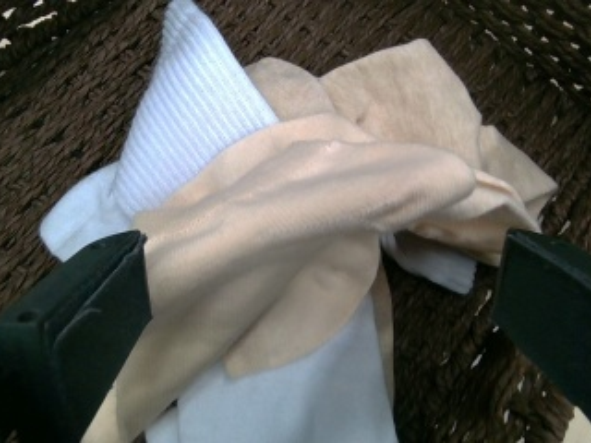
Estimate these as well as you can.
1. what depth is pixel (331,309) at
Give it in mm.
157 mm
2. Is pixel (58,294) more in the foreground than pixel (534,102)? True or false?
true
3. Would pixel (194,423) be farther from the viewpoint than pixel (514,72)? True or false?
false
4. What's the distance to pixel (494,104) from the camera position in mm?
216 mm
